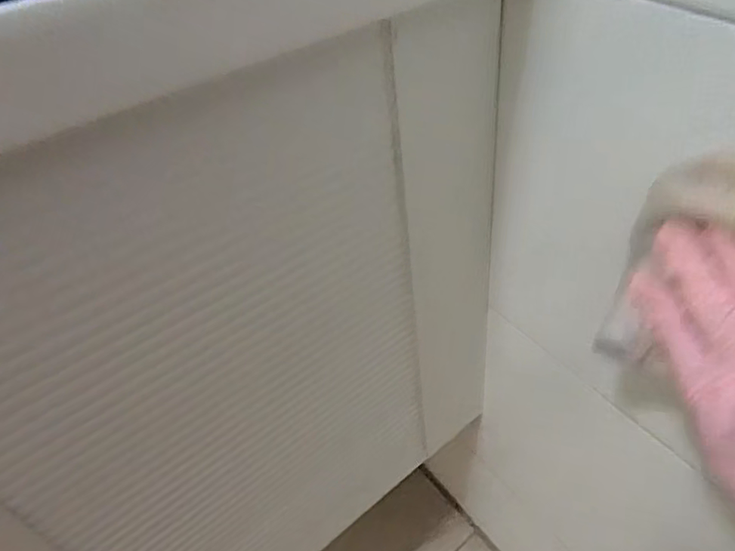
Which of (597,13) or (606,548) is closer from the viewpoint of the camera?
(597,13)

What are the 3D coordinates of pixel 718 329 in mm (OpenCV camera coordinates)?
(171, 26, 255)

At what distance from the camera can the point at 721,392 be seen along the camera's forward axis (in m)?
0.25

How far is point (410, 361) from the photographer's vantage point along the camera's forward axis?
1.564 feet

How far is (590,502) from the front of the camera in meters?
0.78

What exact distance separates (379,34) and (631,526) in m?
0.75

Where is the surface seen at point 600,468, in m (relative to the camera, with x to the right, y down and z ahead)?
(0.334, 0.269, 0.779)

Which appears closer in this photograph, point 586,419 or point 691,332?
point 691,332

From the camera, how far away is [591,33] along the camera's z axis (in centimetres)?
28.7

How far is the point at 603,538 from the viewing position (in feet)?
2.51

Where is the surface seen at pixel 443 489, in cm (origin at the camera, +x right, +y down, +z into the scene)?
(12.4, 32.8, 88.9)

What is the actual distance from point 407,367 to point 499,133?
0.21 m

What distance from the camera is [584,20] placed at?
0.28m

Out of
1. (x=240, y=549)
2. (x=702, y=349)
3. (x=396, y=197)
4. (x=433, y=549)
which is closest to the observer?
(x=702, y=349)

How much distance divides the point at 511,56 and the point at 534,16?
33 mm

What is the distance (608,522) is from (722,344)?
618mm

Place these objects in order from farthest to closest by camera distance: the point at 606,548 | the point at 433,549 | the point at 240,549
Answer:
the point at 433,549 > the point at 606,548 > the point at 240,549

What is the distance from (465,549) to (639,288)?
2.174 feet

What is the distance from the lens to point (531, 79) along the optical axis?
0.33m

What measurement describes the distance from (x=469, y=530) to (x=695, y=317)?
0.68 meters

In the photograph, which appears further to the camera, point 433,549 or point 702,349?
point 433,549

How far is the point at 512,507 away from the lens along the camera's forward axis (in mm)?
831

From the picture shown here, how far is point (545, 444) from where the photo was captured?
0.82 metres
